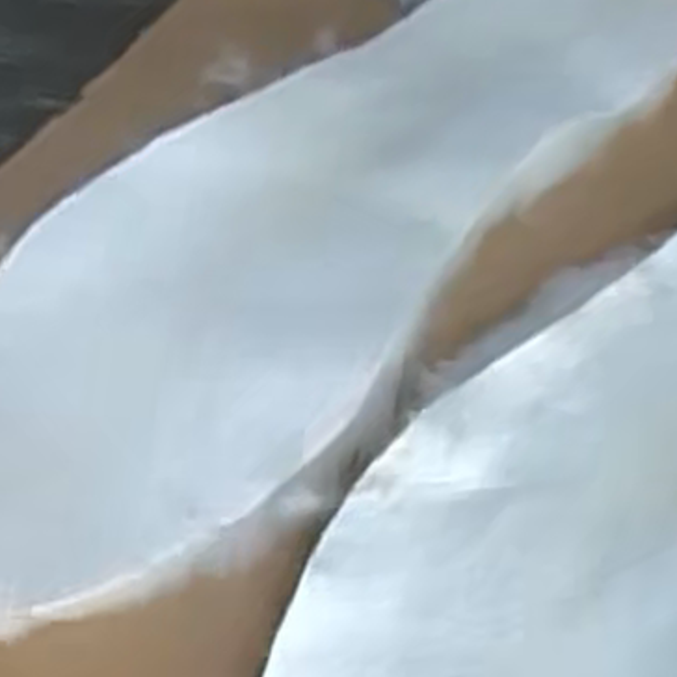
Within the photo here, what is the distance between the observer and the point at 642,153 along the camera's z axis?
1.285 feet

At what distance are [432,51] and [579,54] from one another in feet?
0.130

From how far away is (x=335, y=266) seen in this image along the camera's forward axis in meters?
0.345

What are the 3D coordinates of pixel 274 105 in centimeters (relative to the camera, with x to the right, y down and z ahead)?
(-1.7, -6.1, 37.8)

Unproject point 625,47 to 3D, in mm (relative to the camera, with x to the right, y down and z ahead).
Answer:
(77, -78, 382)

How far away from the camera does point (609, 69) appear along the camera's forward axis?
0.378 metres

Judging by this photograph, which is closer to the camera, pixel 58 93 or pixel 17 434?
pixel 17 434

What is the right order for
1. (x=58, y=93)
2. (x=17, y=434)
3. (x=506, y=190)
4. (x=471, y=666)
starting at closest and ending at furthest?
(x=471, y=666) → (x=17, y=434) → (x=506, y=190) → (x=58, y=93)

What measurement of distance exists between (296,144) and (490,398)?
93 mm

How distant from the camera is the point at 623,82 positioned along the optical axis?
37.6 centimetres

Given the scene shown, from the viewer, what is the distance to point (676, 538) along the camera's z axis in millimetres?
294

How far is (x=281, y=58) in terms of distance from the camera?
1.286ft

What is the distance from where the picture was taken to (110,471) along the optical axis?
0.310 meters

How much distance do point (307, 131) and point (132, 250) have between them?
0.188ft

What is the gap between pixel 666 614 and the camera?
11.15 inches

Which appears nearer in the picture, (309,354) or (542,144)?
(309,354)

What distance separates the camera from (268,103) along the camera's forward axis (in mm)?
378

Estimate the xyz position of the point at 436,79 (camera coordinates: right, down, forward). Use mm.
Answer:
(26, -68, 378)

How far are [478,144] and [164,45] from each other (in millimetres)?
109

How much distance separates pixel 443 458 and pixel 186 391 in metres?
0.059

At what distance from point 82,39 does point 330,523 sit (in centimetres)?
19.7

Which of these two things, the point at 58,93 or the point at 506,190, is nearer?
the point at 506,190

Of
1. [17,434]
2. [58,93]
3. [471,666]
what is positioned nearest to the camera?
[471,666]
